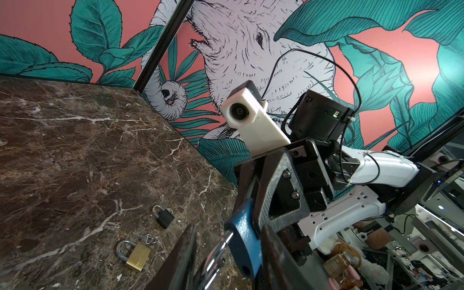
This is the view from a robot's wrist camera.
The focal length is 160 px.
If an object at the centre and the brass padlock located at 137,258 were listed from left to right, would the brass padlock located at 137,258 be listed after or before the centre object?
before

If air were blown at the brass padlock located at 137,258 from the outside inward toward the photo's middle, which way would the brass padlock located at 137,258 be pushed, right or left?
right

From the camera's view, which side of the gripper is the small black padlock located at 165,218 not on, left or right?
right

